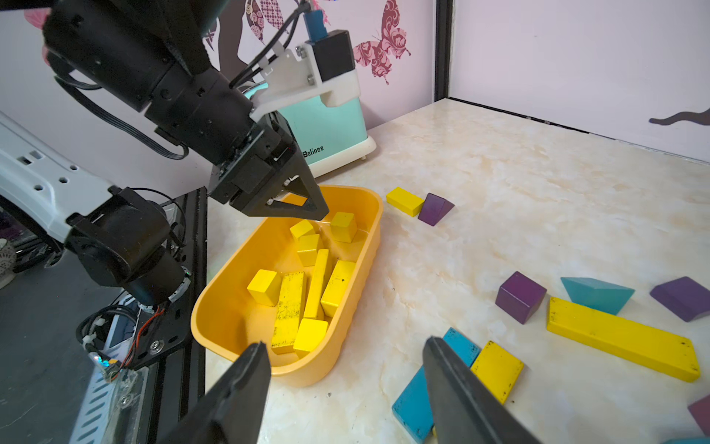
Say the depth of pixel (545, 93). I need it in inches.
20.9

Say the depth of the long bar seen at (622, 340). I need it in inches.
8.2

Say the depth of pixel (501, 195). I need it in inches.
15.2

